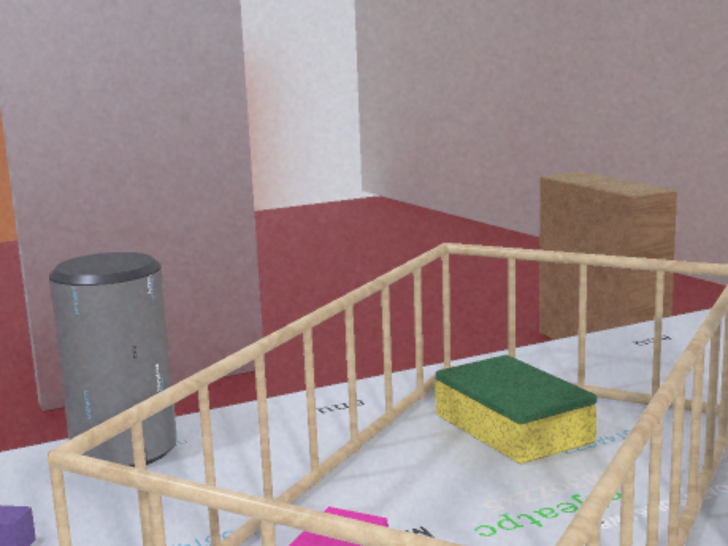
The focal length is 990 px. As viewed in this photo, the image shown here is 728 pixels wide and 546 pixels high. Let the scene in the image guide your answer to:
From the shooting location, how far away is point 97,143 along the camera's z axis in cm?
239.4

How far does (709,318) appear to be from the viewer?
1.687 feet

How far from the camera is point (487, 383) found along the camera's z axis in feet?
2.053

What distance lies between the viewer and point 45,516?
54.1cm
